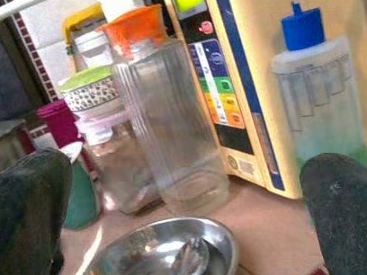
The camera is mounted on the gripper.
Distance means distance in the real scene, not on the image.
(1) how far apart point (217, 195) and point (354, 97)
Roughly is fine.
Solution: Roughly 20 cm
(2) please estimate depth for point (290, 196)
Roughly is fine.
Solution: Roughly 38 cm
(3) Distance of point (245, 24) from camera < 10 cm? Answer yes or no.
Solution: No
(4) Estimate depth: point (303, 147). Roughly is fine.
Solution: Roughly 31 cm
